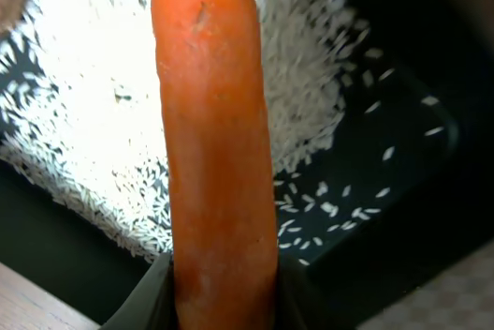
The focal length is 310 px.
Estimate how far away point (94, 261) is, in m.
0.164
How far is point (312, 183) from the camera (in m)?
0.155
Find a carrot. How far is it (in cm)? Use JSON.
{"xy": [206, 26], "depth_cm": 6.6}
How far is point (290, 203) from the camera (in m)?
0.159
